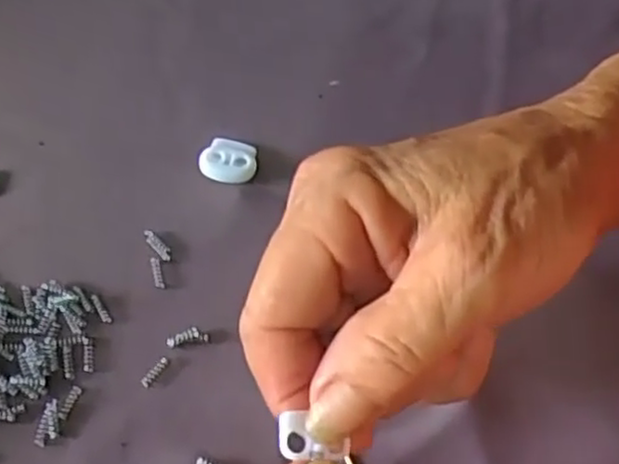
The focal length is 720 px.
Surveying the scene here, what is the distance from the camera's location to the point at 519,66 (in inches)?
12.33

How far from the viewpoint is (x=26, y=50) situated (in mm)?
304

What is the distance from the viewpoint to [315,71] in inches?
12.15

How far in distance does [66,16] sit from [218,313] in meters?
0.158

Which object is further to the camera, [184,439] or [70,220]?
[70,220]

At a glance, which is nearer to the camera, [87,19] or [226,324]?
[226,324]

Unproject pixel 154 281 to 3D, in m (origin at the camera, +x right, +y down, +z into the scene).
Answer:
(-0.057, 0.018, 0.262)

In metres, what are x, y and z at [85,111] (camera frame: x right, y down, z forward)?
(-0.093, -0.050, 0.294)

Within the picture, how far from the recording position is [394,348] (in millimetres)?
167

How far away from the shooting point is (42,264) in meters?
0.262

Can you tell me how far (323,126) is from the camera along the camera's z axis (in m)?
0.300

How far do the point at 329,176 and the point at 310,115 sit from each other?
0.414ft

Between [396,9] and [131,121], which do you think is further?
[396,9]

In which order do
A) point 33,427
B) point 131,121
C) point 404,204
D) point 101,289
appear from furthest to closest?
point 131,121, point 101,289, point 33,427, point 404,204

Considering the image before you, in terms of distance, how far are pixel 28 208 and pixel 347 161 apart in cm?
14.9

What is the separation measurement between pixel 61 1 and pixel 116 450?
202 mm

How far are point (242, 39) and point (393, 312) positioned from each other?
184 millimetres

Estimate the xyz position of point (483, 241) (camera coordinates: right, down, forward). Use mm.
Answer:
(40, 2, 167)

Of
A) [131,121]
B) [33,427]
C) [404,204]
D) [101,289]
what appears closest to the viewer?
[404,204]

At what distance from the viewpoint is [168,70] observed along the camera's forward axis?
30.5cm

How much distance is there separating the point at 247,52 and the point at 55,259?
12.1cm

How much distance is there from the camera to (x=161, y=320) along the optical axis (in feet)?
0.837

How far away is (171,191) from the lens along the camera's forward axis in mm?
280
